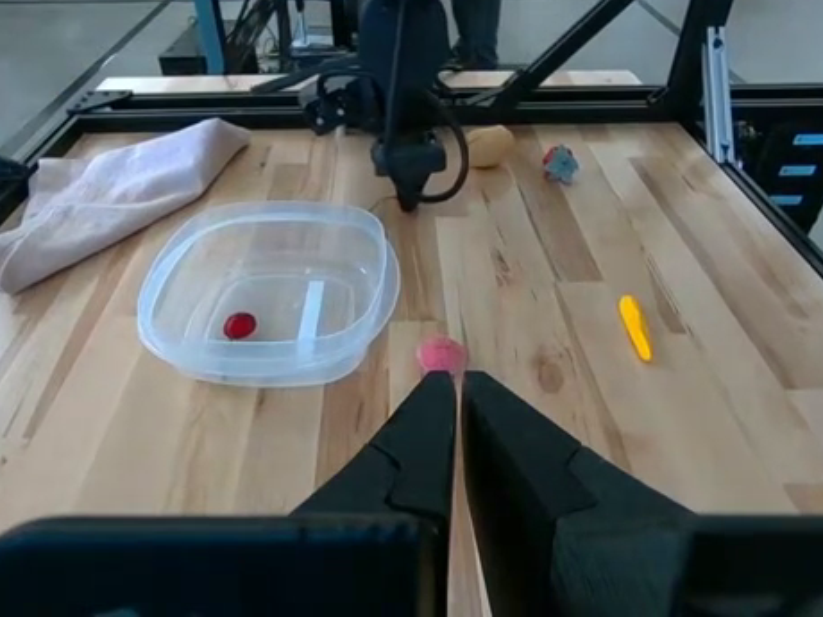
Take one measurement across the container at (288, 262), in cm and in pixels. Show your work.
Actual size ≈ 19.7 cm
Edge pixels: (140, 294), (398, 294)
Apparent size = 398 - 140 = 258 px
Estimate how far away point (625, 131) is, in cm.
69.4
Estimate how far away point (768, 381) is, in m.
0.393
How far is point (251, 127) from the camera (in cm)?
70.1
